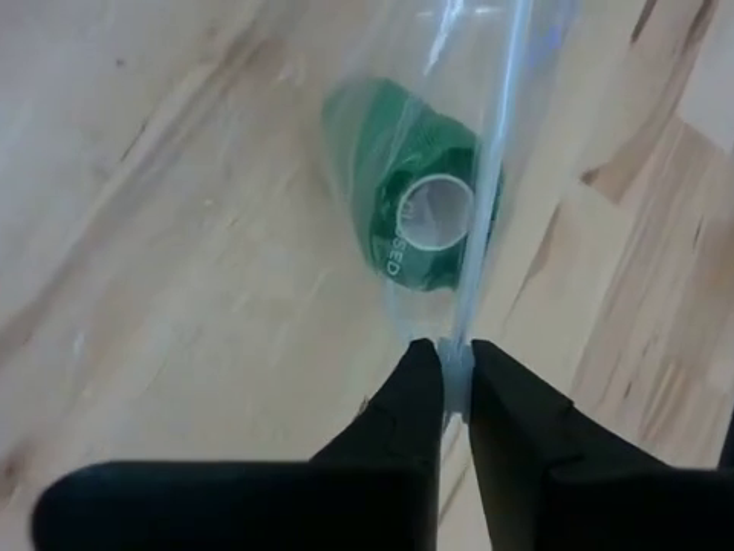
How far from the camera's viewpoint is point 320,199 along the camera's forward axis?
0.202 meters

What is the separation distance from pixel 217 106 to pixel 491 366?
0.159 metres

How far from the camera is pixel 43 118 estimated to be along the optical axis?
0.183m

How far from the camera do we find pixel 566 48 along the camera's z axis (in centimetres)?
23.7

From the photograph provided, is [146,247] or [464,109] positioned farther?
[464,109]

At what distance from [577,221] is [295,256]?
13.2 cm

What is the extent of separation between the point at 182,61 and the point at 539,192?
0.160 metres

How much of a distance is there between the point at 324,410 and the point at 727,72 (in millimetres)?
278

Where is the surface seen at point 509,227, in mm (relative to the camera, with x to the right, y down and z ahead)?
(65, -22, 220)

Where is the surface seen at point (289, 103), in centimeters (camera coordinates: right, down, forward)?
(-3.1, -7.0, 20.4)

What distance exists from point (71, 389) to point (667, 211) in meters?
0.272

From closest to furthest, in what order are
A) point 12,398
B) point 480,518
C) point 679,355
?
1. point 12,398
2. point 480,518
3. point 679,355

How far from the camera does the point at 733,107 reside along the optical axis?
25.8 cm

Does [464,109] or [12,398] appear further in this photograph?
[464,109]

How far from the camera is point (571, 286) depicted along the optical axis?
0.734 feet

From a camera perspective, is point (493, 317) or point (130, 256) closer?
point (130, 256)

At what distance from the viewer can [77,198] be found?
18.2 centimetres

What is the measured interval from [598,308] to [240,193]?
0.548ft

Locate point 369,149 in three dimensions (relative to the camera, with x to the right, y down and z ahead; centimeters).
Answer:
(0.1, -5.2, 20.5)

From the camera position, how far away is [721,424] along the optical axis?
23.4 centimetres

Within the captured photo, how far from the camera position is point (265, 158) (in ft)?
0.653

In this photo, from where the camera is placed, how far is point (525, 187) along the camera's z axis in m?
0.224

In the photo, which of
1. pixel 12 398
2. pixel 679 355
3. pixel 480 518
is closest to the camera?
pixel 12 398
